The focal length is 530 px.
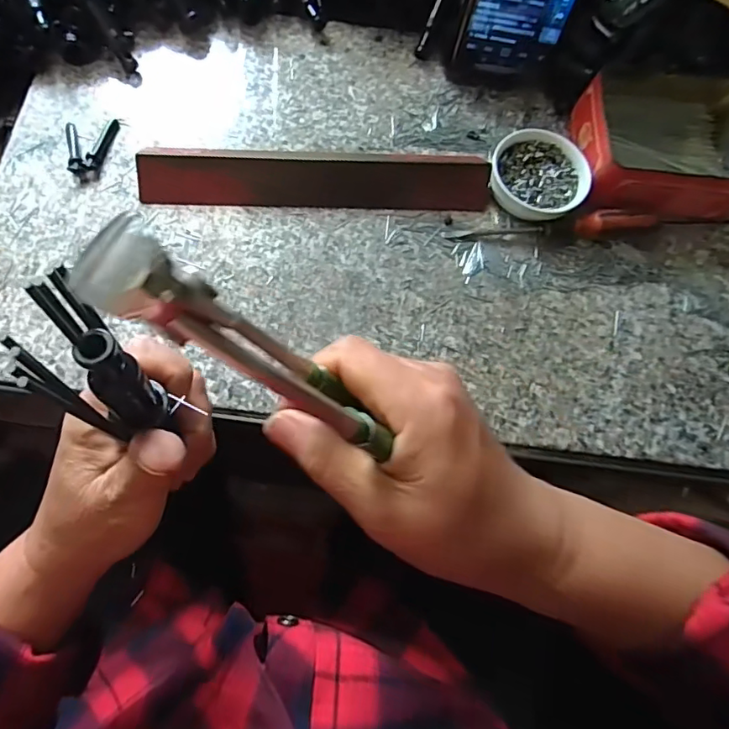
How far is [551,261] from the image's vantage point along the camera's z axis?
1.342 feet

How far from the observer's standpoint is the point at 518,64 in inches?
16.65

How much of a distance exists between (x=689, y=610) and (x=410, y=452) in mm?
133

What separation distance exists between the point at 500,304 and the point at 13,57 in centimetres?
42.8

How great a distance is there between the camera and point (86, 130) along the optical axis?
0.377m

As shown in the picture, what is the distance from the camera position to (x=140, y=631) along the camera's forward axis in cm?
41.3

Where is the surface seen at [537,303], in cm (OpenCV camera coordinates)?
(12.2, -4.7, 39.9)

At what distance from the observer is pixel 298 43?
43.3cm

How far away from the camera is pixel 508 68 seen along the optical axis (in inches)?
16.79

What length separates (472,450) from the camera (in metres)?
0.205

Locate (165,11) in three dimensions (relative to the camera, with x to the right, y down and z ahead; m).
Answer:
(-0.170, -0.302, 0.404)

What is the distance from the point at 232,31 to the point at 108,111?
134 mm

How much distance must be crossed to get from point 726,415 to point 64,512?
1.352 ft

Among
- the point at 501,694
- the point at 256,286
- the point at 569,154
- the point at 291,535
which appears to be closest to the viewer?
the point at 256,286

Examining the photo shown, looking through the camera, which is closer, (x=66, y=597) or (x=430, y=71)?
(x=66, y=597)

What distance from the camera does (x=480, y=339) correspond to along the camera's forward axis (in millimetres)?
384

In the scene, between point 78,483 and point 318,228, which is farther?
point 318,228

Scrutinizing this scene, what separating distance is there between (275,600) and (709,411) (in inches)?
14.81

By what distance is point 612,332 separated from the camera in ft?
1.323

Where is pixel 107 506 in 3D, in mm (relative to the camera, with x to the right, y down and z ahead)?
(-108, 58, 220)

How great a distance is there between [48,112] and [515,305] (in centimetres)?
39.1

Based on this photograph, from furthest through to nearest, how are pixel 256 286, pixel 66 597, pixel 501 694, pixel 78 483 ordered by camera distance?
pixel 501 694 > pixel 256 286 > pixel 66 597 > pixel 78 483

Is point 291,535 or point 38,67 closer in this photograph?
point 38,67
